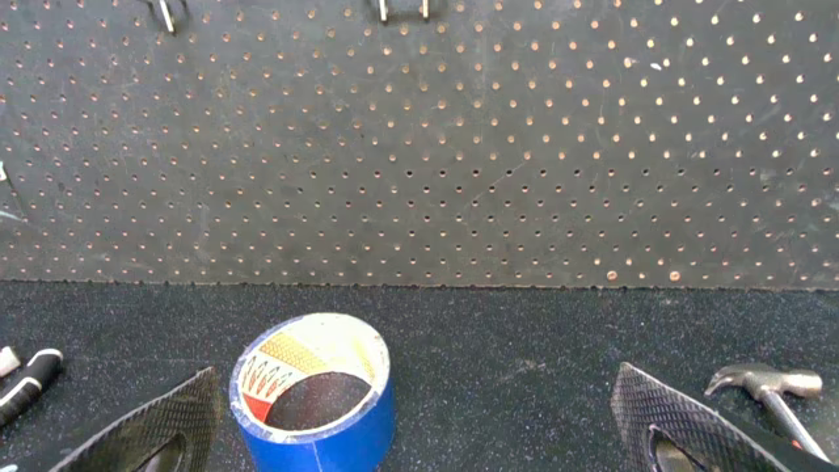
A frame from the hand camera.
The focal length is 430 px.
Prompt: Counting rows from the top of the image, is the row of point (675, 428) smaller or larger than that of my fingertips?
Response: larger

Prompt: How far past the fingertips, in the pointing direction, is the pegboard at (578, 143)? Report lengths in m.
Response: about 0.241 m

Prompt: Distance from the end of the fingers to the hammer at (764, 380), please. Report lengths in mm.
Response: about 280 mm

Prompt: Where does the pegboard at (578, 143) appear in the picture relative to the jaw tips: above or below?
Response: above

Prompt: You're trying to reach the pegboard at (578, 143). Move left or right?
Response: right

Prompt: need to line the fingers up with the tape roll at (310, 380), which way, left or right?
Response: left

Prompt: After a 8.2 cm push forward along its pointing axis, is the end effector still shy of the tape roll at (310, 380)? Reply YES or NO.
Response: YES

